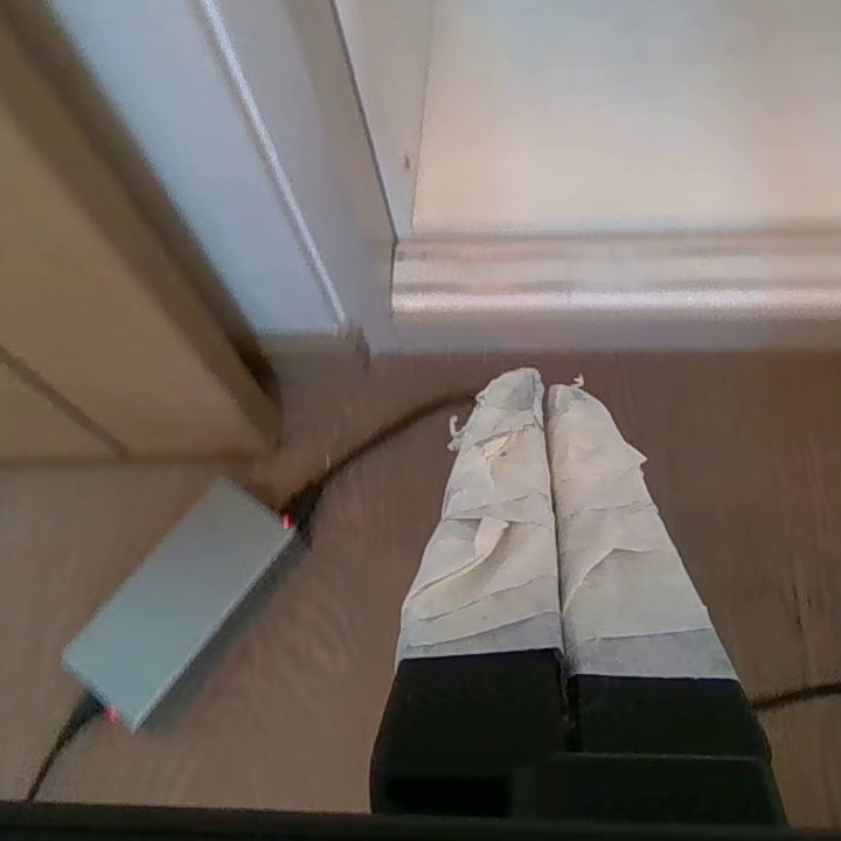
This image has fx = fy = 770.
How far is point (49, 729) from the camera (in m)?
0.695
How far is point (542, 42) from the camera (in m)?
0.920
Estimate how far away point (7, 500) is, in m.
0.799
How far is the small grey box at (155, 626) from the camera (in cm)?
63.7
